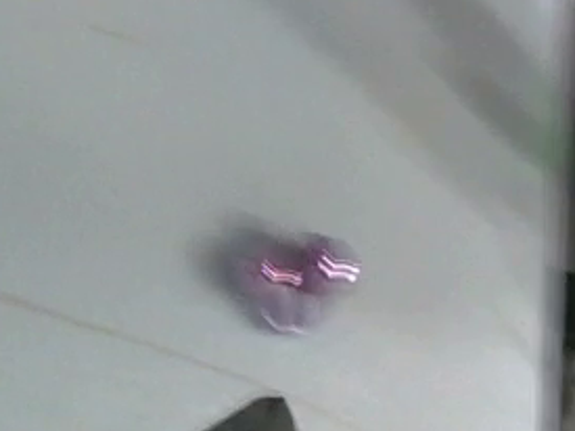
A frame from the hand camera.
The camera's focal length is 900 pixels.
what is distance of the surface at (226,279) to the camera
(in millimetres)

230 millimetres

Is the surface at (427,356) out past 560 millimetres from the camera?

Nope

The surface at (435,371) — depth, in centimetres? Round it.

29 centimetres

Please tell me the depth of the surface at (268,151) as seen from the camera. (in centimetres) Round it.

25 centimetres

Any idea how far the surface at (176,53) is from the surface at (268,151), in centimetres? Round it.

3 centimetres

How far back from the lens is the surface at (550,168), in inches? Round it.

15 inches

